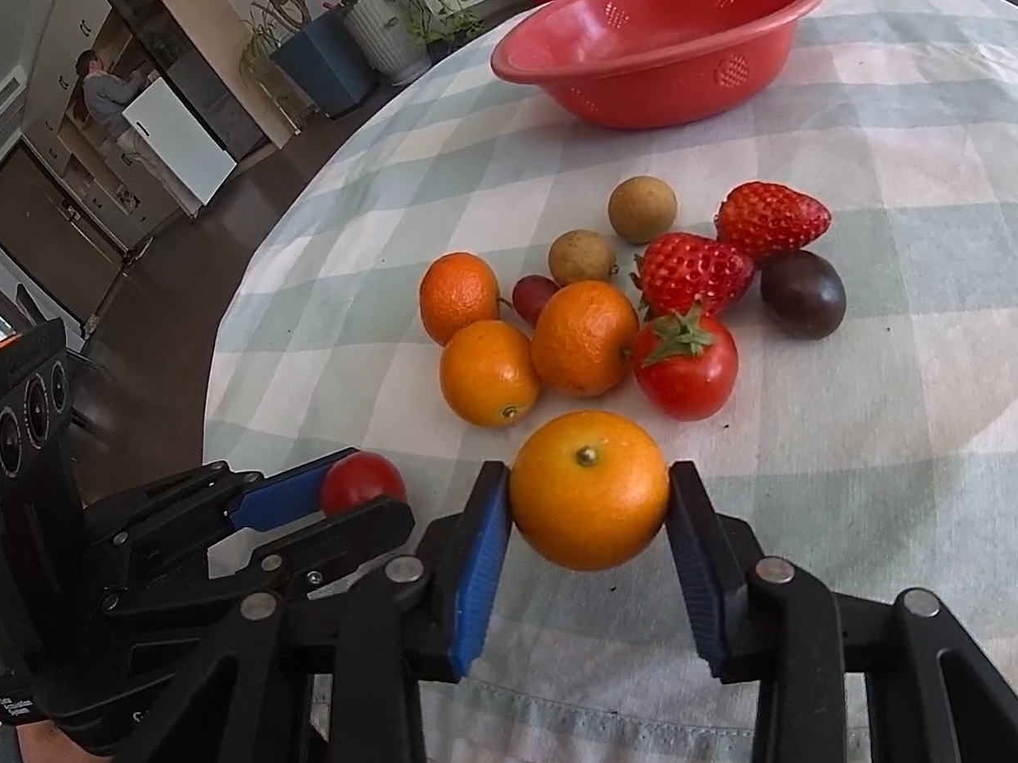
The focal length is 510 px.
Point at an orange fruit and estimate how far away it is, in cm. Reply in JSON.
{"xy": [591, 484], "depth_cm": 10.1}
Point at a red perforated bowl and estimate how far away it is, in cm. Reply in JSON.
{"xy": [710, 11], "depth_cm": 28.9}
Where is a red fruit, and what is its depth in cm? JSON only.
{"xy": [760, 216], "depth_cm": 15.4}
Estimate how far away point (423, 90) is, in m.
0.440
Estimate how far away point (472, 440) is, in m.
0.185
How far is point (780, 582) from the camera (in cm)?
7.5
